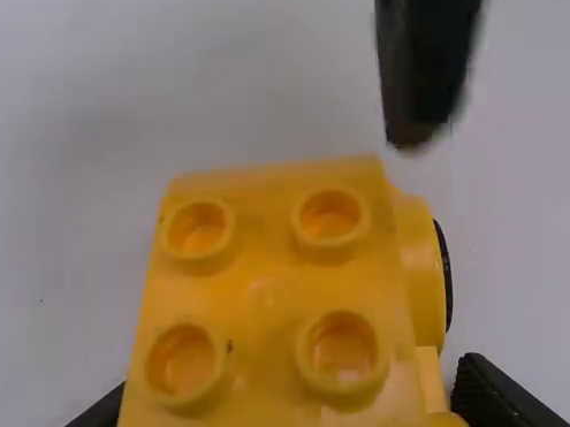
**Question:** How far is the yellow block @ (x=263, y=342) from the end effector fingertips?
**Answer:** 5 cm.

